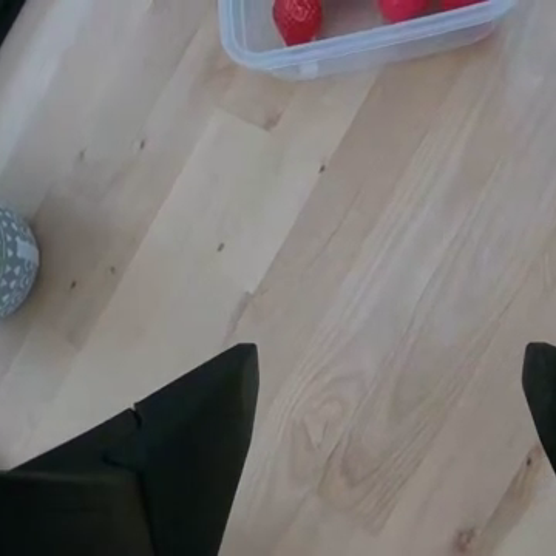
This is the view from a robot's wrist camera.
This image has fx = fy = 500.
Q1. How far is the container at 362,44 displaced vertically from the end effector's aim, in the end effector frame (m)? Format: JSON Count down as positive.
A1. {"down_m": -0.086}

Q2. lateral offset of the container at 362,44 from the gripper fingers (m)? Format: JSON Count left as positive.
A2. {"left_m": 0.004}

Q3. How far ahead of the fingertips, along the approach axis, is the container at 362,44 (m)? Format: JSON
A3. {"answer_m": 0.208}

